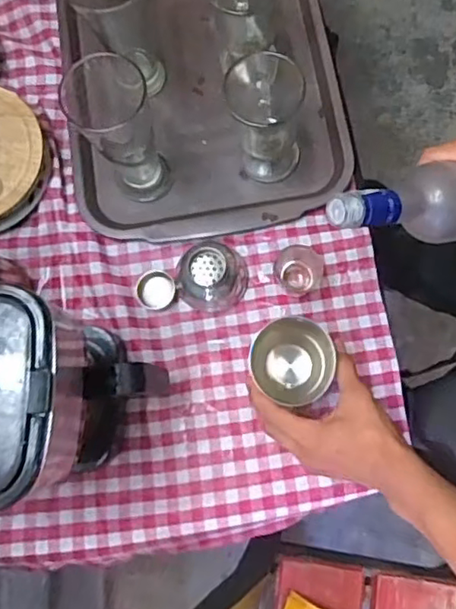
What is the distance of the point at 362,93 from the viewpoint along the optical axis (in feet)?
4.420

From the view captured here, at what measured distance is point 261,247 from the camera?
627 millimetres

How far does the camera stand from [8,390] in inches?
14.49

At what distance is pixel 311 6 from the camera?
65.8cm

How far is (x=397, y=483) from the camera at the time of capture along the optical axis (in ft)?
1.543

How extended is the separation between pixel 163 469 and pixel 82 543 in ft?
0.321

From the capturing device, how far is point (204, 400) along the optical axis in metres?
0.608

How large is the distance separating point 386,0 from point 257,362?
4.022 feet

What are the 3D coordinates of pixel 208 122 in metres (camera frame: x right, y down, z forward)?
(-0.020, -0.210, 0.655)

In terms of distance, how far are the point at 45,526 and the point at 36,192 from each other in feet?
1.087

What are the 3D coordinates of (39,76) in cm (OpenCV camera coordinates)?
(-21.4, -26.4, 66.5)

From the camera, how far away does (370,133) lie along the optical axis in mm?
1333

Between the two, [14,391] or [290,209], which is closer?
[14,391]

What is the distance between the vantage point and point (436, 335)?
1.264m

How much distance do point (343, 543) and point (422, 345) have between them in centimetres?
42.1

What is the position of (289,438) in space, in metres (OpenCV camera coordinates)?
(0.054, 0.108, 0.506)

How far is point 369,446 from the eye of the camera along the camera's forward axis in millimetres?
488

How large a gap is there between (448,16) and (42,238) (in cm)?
120.5

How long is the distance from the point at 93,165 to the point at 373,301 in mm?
333
